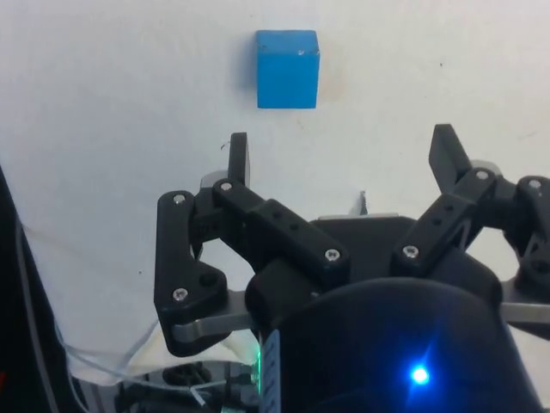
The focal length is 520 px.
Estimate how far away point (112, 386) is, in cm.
78.6
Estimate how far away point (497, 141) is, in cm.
52.7
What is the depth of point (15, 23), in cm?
44.9
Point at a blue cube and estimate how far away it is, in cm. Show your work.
Position in the image: (288, 70)
Opposite edges: (287, 30), (287, 107)
Span in the image = 107 - 30 = 77 px
Real span ≈ 6.5 cm
Depth = focal length × real span / span in the image = 520 × 6.5 / 77 = 43.9 cm
